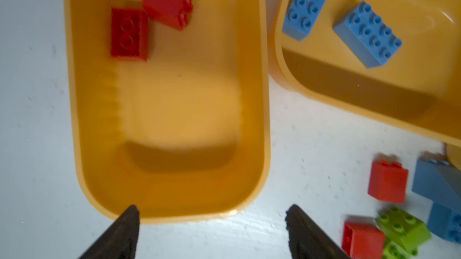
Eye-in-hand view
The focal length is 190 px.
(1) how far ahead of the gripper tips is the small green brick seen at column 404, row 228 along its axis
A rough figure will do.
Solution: ~7 cm
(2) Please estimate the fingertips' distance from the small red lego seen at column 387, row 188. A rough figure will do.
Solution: ~24 cm
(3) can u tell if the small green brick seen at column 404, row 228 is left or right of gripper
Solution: right
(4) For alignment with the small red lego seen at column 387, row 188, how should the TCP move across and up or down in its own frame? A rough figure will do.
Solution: right by 21 cm, down by 9 cm
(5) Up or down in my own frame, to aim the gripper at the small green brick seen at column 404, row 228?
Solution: down
